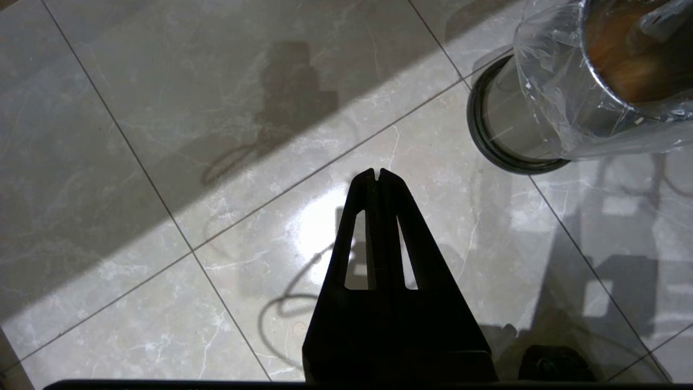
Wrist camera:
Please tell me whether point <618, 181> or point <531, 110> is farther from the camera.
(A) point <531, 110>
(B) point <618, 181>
B
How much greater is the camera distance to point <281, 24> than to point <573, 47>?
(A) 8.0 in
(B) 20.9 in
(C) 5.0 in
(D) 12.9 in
D
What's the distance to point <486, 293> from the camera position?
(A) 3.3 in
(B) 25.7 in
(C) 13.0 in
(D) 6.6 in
B
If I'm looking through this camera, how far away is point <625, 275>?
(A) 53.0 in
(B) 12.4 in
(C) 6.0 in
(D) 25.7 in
D
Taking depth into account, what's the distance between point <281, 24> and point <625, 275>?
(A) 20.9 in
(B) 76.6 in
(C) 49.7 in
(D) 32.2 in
D
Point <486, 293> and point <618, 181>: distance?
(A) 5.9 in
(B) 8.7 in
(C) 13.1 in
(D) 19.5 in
C
